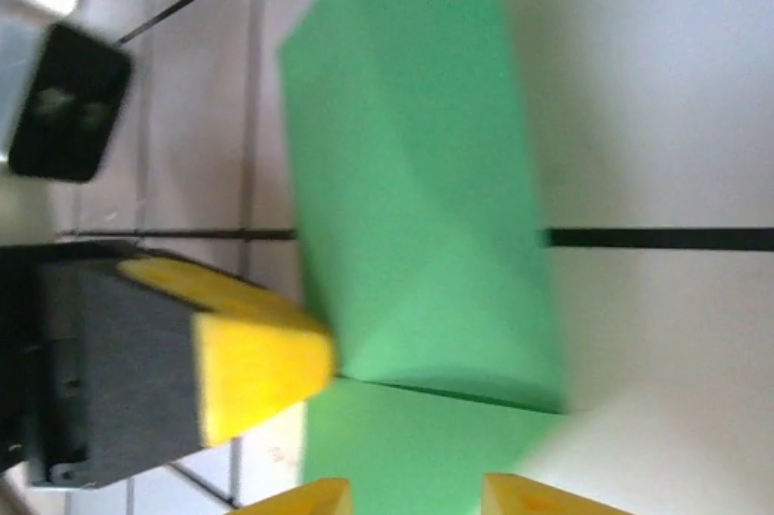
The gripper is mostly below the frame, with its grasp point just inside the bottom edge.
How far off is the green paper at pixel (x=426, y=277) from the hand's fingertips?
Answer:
6.2 cm
